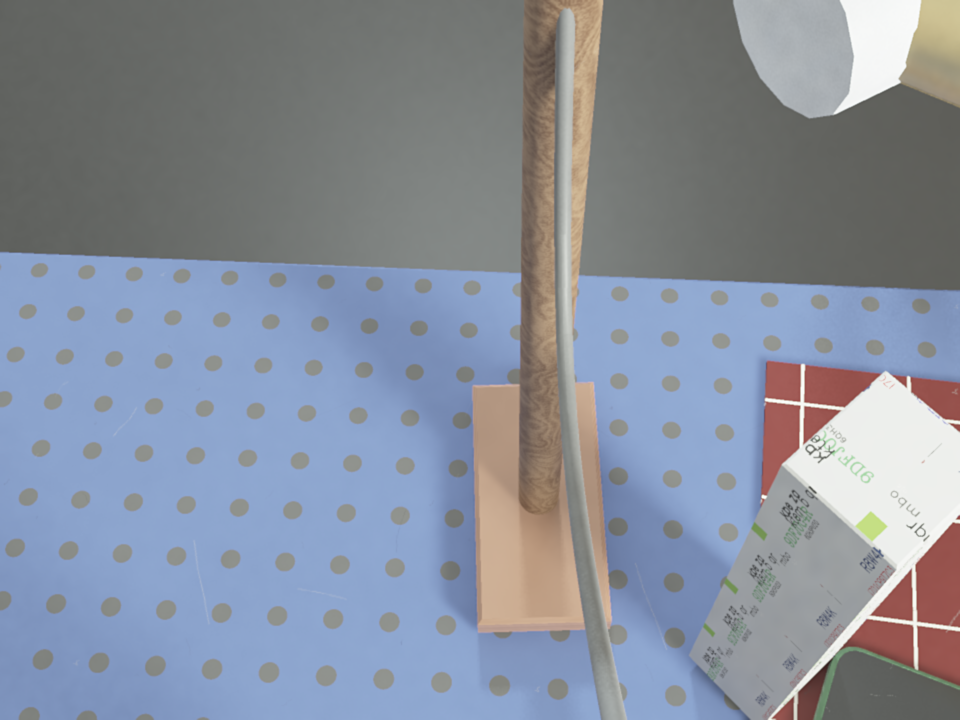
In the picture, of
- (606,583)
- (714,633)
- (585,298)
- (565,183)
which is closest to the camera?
(565,183)

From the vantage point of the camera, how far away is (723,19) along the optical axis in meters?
1.921

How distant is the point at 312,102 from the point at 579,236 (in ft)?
5.196

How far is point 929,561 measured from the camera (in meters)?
0.521

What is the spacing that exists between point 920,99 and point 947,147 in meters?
0.096

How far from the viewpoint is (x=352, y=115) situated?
72.61 inches

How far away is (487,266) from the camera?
5.598ft

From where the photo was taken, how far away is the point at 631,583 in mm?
522

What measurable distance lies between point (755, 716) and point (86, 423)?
1.074 feet

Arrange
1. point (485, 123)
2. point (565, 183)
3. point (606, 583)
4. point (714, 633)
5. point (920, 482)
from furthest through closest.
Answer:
1. point (485, 123)
2. point (606, 583)
3. point (714, 633)
4. point (920, 482)
5. point (565, 183)

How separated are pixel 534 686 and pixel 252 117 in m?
1.486

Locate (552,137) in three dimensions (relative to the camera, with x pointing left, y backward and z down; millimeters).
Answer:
(-18, -298, -55)

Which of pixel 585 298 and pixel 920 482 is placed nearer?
pixel 920 482

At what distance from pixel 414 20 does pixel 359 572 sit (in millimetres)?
1547

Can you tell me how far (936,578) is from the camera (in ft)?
1.697

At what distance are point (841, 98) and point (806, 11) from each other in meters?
0.029

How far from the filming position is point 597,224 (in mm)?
1736

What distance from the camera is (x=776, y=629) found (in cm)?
40.7

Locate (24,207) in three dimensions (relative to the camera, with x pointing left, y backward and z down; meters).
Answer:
(0.673, -1.775, -0.225)

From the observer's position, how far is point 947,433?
0.332 m

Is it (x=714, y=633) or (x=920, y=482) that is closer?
(x=920, y=482)

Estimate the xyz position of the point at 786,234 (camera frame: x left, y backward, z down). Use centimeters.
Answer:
(-43.9, -172.0, -18.0)
